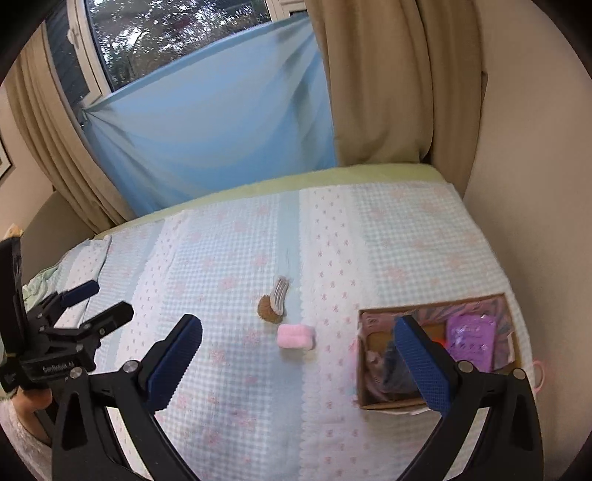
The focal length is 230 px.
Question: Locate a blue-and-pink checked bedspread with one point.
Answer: column 229, row 266

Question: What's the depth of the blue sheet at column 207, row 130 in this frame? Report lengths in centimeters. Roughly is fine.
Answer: 83 cm

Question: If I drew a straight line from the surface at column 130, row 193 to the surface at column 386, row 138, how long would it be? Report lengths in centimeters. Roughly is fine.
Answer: 136 cm

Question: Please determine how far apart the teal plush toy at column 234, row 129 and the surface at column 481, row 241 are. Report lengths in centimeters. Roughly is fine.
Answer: I can't answer that: there isn't a teal plush toy in the photo.

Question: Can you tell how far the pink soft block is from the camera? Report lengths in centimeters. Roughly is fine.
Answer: 44 cm

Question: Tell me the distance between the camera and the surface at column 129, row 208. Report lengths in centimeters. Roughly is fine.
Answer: 106 cm

